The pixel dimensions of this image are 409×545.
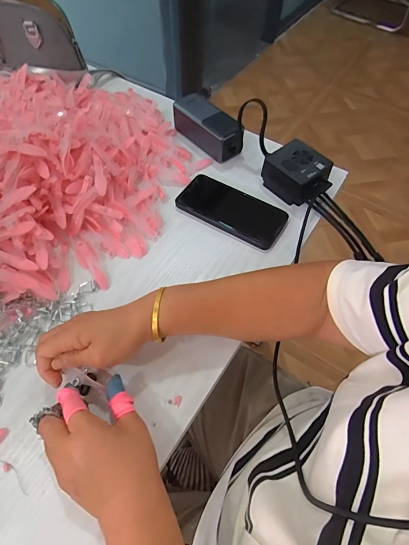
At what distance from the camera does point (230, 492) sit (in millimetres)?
351

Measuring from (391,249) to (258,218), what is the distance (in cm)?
130.9

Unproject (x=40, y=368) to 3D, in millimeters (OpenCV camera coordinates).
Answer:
(-162, 95, 331)

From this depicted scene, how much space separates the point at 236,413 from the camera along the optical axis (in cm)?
51.8

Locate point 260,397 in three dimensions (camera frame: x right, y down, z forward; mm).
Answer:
(83, 183, 491)

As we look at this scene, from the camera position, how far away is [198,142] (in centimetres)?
57.2

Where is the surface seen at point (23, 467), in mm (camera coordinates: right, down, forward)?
(-176, 189, 325)

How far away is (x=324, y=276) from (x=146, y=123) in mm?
402

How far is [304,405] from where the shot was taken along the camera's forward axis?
1.534 ft

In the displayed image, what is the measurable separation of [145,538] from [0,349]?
25.4cm

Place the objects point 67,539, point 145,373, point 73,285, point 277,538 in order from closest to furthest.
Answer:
point 277,538
point 67,539
point 145,373
point 73,285

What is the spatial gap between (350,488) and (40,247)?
40.6 cm

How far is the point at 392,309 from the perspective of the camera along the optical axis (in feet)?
0.907

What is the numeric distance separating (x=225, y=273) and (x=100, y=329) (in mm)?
192

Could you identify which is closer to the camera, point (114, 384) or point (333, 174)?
point (114, 384)

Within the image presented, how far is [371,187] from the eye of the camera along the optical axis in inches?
69.80

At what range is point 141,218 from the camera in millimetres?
473

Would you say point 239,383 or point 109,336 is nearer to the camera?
point 109,336

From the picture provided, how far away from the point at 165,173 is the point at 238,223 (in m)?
0.150

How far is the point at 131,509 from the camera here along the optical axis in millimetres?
263

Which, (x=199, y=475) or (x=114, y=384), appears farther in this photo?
(x=199, y=475)

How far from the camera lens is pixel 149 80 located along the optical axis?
2313 mm

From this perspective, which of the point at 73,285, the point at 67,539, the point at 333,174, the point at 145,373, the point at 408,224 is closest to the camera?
the point at 67,539
